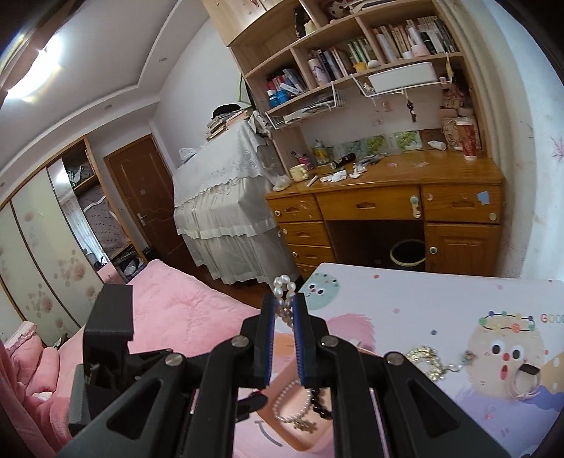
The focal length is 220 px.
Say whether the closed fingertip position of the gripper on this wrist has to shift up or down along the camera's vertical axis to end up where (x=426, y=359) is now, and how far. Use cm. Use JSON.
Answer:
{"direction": "down", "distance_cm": 14.4}

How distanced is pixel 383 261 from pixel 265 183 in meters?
0.90

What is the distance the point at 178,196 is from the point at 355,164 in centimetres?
185.0

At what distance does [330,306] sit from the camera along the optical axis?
0.44 m

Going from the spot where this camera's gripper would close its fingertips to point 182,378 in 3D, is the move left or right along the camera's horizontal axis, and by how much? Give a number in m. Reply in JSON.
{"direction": "left", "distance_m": 0.034}

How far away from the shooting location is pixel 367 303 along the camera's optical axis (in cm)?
39.9

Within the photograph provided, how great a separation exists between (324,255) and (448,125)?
38.74 inches

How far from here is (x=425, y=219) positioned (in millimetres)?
693

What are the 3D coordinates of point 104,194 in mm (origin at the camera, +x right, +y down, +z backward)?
(-2286, -620, -2017)

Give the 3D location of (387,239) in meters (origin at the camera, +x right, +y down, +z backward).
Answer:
(0.624, -0.017, -1.188)

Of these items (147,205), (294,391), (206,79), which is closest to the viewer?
(294,391)

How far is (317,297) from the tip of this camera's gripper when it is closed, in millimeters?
368

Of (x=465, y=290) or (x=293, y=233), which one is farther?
(x=293, y=233)

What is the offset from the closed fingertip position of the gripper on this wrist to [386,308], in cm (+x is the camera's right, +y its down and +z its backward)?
(19.8, 9.0, -23.9)

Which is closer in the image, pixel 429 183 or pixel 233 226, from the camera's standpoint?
pixel 429 183

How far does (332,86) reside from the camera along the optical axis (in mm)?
808

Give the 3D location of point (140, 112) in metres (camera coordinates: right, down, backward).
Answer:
(-2.049, -1.872, -2.163)

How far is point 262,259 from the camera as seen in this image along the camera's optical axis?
1.40 meters

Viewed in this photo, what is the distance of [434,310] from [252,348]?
0.38 m

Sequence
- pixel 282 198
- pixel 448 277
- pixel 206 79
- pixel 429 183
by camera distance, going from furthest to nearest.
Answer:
1. pixel 206 79
2. pixel 282 198
3. pixel 429 183
4. pixel 448 277

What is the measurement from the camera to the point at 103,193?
6.584 feet

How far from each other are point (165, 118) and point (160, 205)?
4.440 ft

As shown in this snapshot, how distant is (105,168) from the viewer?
230.2cm

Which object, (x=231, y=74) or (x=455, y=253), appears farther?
(x=231, y=74)

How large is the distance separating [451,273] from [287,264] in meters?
1.03

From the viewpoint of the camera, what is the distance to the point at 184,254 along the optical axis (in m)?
3.23

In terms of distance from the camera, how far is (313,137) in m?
1.35
